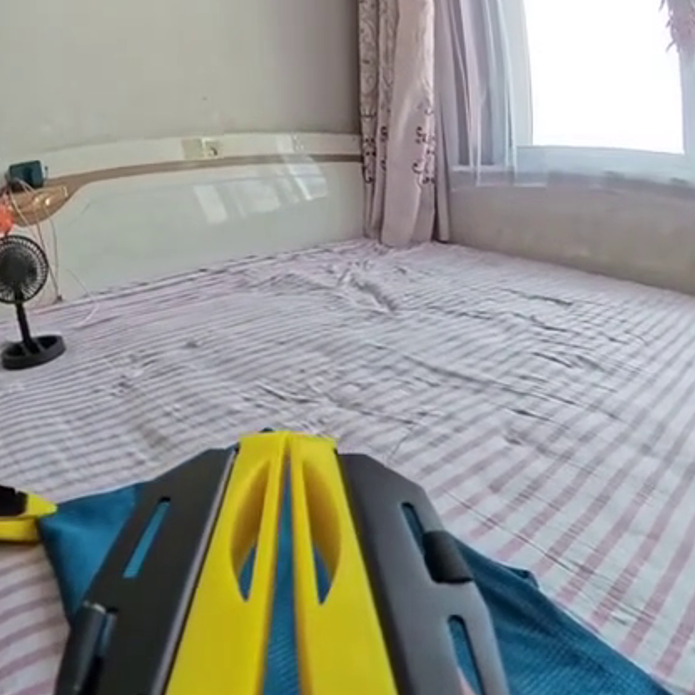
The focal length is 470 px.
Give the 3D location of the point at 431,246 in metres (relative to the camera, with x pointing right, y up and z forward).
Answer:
(0.508, 0.611, 2.817)

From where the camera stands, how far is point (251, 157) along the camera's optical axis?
2434 mm

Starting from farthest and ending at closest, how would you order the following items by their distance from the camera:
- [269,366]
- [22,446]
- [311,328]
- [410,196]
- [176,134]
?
[410,196] > [176,134] > [311,328] > [269,366] > [22,446]

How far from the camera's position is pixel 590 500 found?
1.997 ft

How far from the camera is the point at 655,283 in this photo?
2030 mm

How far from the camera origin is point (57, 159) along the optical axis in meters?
1.77

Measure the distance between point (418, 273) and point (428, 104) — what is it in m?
1.17

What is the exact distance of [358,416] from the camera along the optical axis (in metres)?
0.90

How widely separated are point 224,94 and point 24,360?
5.923ft

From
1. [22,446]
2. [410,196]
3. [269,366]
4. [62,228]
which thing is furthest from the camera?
[410,196]

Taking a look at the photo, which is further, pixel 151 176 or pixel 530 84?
pixel 530 84

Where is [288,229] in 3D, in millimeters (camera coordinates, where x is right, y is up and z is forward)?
(-323, 672, 2638)

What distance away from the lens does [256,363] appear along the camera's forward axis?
118.2 cm

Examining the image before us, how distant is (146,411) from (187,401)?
0.10 meters

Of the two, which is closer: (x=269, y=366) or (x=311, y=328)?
(x=269, y=366)

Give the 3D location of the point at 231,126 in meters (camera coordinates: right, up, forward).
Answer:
(-0.587, 1.214, 2.386)

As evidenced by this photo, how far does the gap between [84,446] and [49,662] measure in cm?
53.1

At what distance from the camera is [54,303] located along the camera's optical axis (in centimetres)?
181.6

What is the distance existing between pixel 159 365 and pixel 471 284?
1261 millimetres

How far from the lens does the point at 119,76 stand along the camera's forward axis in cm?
196.9

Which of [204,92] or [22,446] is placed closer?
[22,446]

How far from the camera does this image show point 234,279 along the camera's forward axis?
6.885 feet

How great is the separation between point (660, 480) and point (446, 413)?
1.318ft
